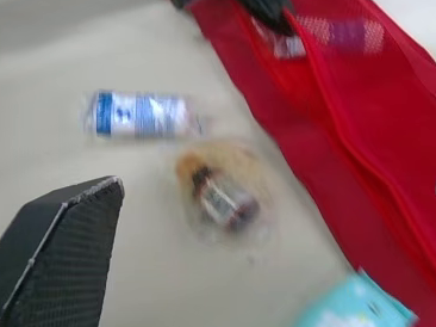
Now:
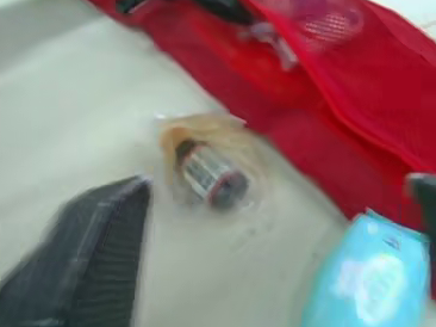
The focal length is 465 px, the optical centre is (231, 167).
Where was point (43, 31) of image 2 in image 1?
[106, 7]
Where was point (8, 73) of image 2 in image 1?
[67, 41]
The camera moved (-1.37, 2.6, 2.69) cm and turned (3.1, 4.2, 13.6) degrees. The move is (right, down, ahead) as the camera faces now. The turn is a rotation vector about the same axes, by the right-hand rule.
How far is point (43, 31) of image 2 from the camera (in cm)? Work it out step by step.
Match in image 1: (106, 7)
Lens distortion: small
With the camera's turn undone = (106, 7) rotated by (-3.1, -4.2, -13.6) degrees = (39, 69)
Disparity in y = 69 - 31 = 38 px
Pixels from centre = 69 - 167 = -98 px
Depth = (focal length × move down - pixels from centre × move ahead) / disparity = (465 × 2.6 - (-98) × 2.69) / 38 = (1209 - (-263.62)) / 38 = 1472.62 / 38 = 38.8 cm
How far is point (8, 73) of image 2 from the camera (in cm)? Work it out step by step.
Match in image 1: (67, 41)
Lens distortion: small
With the camera's turn undone = (67, 41) rotated by (-3.1, -4.2, -13.6) degrees = (7, 111)
Disparity in y = 111 - 73 = 38 px
Pixels from centre = 111 - 167 = -56 px
Depth = (focal length × move down - pixels from centre × move ahead) / disparity = (465 × 2.6 - (-56) × 2.69) / 38 = (1209 - (-150.64)) / 38 = 1359.64 / 38 = 35.8 cm
